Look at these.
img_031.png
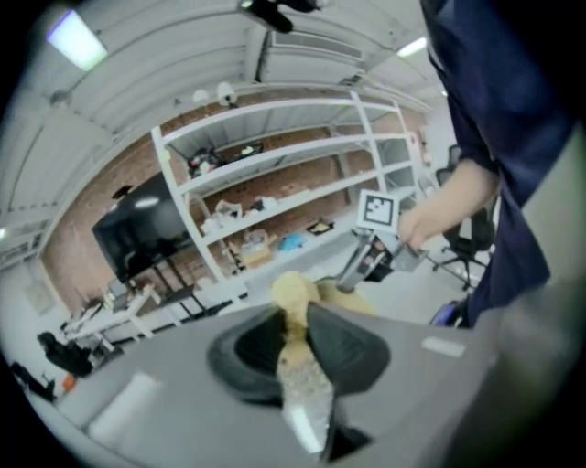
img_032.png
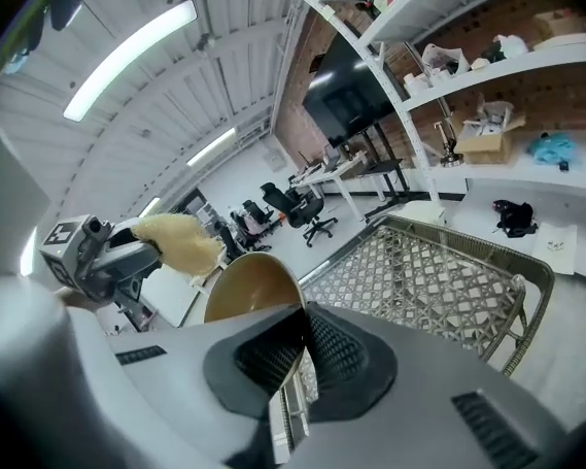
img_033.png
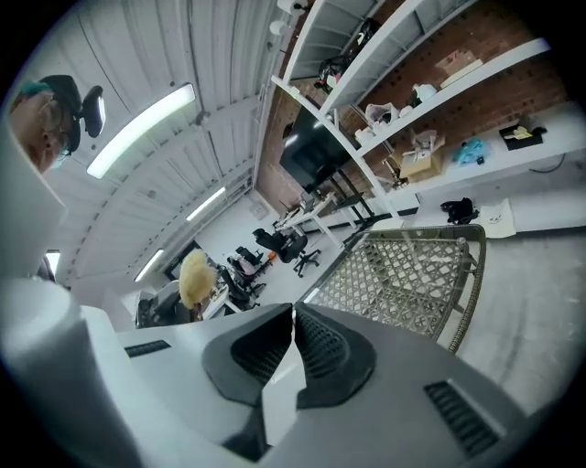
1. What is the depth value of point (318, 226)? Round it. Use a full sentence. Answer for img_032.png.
The camera is separated from point (318, 226) by 2.2 m.
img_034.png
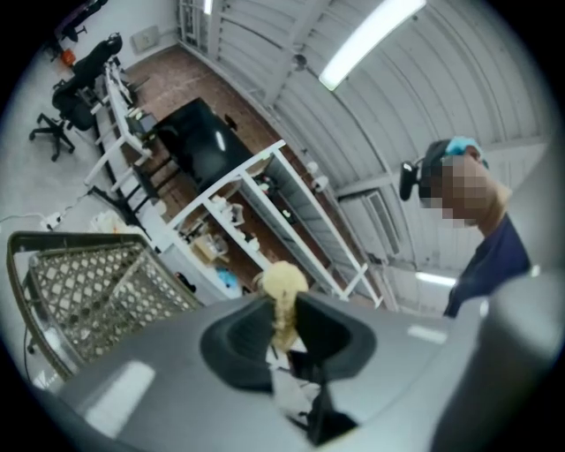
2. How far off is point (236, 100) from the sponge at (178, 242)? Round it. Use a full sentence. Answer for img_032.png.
The real-world distance between the sponge at (178, 242) and point (236, 100) is approximately 3.3 m.
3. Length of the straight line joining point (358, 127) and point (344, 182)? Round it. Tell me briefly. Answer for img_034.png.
Straight-line distance, point (358, 127) to point (344, 182): 0.9 m.
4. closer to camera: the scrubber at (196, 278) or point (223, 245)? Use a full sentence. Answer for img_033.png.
Between the scrubber at (196, 278) and point (223, 245), the one that comes first in depth is the scrubber at (196, 278).
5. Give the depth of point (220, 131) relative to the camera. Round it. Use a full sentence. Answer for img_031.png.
Looking through the camera, point (220, 131) is about 0.9 m away.
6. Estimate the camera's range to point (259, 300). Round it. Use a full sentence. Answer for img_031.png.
The z-distance from the camera to point (259, 300) is 1.4 m.
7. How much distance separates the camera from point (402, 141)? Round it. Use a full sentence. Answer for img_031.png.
Relative to the camera, point (402, 141) sits at a depth of 1.6 m.
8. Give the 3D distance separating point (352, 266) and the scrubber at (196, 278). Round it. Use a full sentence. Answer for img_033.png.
Point (352, 266) and the scrubber at (196, 278) are 0.6 m apart.
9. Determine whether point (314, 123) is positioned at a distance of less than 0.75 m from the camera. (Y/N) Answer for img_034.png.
N.
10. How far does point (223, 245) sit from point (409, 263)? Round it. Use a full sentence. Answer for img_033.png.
The vector from point (409, 263) to point (223, 245) has a length of 4.6 m.
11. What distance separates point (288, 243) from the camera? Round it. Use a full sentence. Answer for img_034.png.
In camera coordinates, point (288, 243) has a depth of 1.8 m.
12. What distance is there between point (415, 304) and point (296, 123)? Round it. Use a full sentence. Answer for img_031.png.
Point (415, 304) and point (296, 123) sit about 2.1 m from each other.
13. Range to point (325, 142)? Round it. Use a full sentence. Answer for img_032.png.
The z-distance from the camera to point (325, 142) is 2.3 m.
